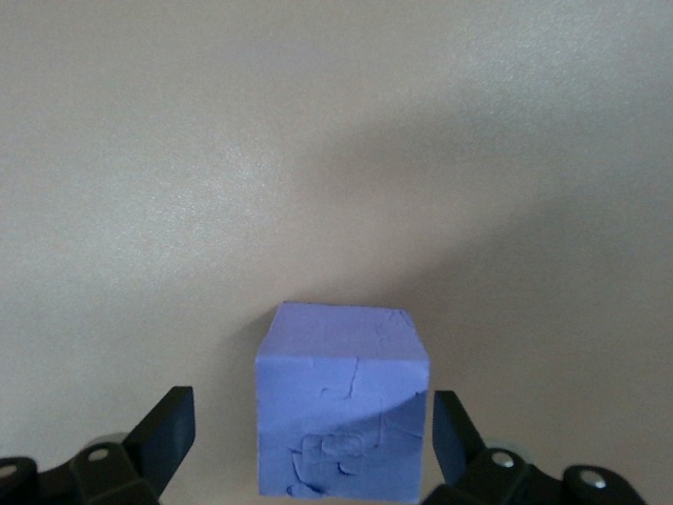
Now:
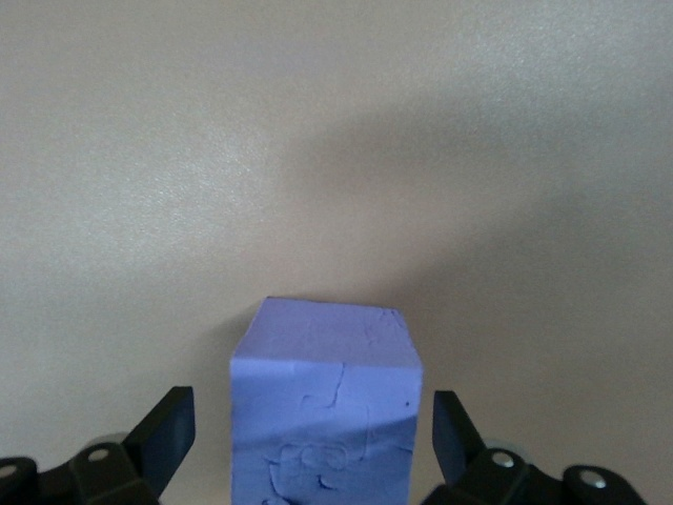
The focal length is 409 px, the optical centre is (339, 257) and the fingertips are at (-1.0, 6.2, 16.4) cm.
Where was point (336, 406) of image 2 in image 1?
[352, 397]
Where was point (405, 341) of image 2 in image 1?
[413, 337]
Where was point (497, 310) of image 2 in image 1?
[498, 308]
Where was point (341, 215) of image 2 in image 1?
[349, 223]
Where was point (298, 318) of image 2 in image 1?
[313, 319]
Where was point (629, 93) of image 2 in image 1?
[612, 102]
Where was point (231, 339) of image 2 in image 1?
[252, 341]
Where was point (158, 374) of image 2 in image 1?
[184, 375]
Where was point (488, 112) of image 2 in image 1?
[482, 124]
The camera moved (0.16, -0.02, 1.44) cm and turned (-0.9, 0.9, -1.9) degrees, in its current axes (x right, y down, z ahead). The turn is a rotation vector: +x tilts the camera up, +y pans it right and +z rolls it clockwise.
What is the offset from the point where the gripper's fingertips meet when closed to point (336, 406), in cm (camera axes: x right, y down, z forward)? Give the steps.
In image 1: (352, 397)
Lens distortion: small
With the camera's turn undone = (352, 397) rotated by (0.9, -0.9, 1.9) degrees = (341, 390)
Parallax in y = 390 − 406 = -16 px
Pixels from centre = 390 − 257 = 133 px
Depth = (focal length × move down − pixels from centre × move ahead) ÷ parallax = (409 × (-0.02) − 133 × 1.44) ÷ (-16) = (-8.18 − 191.52) ÷ (-16) = -199.7 ÷ (-16) = 12.5 cm
Right of the camera = (x − centre x) × depth ÷ focal length = (336 − 339) × 12.5 ÷ 409 = -0.1 cm
Down from the camera = (y − centre y) × depth ÷ focal length = (406 − 257) × 12.5 ÷ 409 = 4.6 cm
Offset = (right, down, depth) − fingertips = (-0.1, 4.6, 12.5) − (-1.0, 6.2, 16.4) = (0.9, -1.6, -3.9) cm
Would the fingertips close on that exact spot? no
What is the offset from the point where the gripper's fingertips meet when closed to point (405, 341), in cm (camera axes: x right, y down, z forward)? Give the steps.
In image 1: (413, 337)
Lens distortion: small
With the camera's turn undone = (413, 337) rotated by (0.9, -0.9, 1.9) degrees = (404, 332)
Parallax in y = 332 − 341 = -9 px, too small to triangulate
Depth ≈ 15.3 cm
Right of the camera = (x − centre x) × depth ÷ focal length = (405 − 339) × 15.3 ÷ 409 = 2.5 cm
Down from the camera = (y − centre y) × depth ÷ focal length = (341 − 257) × 15.3 ÷ 409 = 3.1 cm
Offset = (right, down, depth) − fingertips = (2.5, 3.1, 15.3) − (-1.0, 6.2, 16.4) = (3.5, -3.1, -1.1) cm
Would the fingertips close on that exact spot? no
